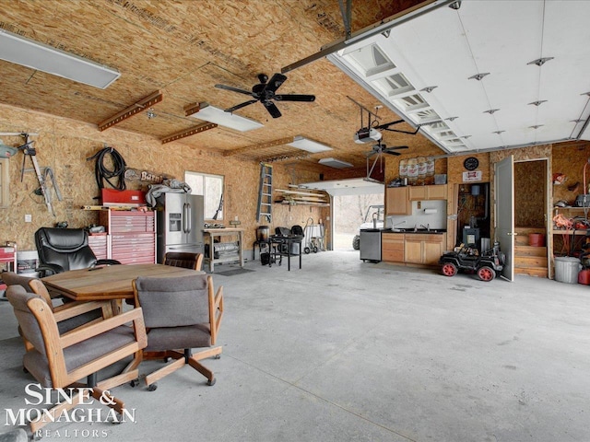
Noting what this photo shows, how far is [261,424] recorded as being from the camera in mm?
1800

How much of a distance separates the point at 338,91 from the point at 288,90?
28.2 inches

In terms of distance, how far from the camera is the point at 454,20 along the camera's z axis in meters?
2.23

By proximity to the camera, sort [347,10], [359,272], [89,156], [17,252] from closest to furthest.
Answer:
1. [347,10]
2. [17,252]
3. [89,156]
4. [359,272]

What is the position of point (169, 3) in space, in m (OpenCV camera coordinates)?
(-1.08, -1.87, 2.55)

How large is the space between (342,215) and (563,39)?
16.6 metres

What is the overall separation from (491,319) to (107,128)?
703 centimetres

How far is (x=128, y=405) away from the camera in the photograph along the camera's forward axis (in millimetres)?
1992

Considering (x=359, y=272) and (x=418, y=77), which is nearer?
(x=418, y=77)

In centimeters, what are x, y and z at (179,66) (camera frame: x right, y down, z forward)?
(-140, -187, 361)

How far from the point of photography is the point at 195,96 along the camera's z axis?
4.46 meters

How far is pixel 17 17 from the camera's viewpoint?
272cm

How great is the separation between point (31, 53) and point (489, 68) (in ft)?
15.5

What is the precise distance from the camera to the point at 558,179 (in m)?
6.36

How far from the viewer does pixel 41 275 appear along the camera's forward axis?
12.6 feet

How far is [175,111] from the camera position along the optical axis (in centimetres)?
514

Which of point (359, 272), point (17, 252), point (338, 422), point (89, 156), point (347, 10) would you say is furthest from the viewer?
point (359, 272)

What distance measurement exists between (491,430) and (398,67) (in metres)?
3.05

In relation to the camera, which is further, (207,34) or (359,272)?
(359,272)

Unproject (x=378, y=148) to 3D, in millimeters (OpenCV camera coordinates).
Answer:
(1729, -1499, 6164)

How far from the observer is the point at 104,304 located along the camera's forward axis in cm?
230

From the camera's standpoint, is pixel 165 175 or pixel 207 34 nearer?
pixel 207 34

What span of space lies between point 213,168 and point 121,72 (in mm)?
4303
